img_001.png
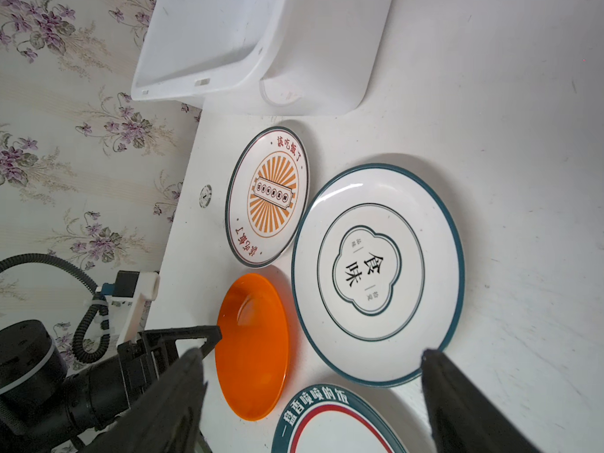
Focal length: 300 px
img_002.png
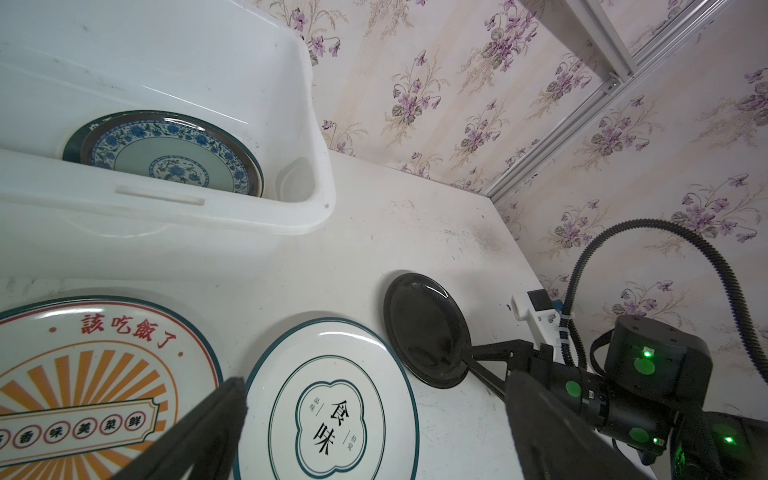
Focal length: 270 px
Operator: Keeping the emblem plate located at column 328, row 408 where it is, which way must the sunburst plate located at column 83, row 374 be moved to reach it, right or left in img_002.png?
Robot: Right
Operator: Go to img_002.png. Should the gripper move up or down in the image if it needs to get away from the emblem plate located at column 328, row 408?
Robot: Up
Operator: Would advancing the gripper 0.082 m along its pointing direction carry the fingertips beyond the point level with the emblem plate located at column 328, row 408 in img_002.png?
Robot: No
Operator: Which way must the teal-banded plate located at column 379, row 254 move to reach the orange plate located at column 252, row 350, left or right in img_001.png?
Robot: Left
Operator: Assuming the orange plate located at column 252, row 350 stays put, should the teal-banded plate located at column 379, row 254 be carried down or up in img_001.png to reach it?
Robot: Down
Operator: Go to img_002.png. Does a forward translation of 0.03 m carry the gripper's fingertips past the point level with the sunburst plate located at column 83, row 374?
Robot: No
